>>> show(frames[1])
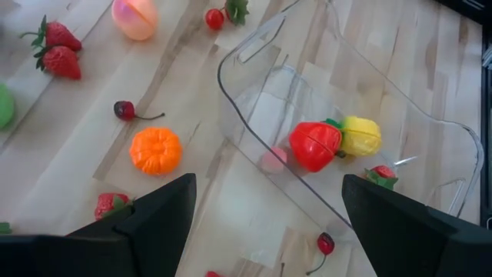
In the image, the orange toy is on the left.
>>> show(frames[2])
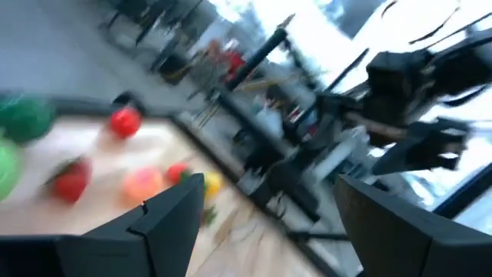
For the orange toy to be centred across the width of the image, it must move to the right.
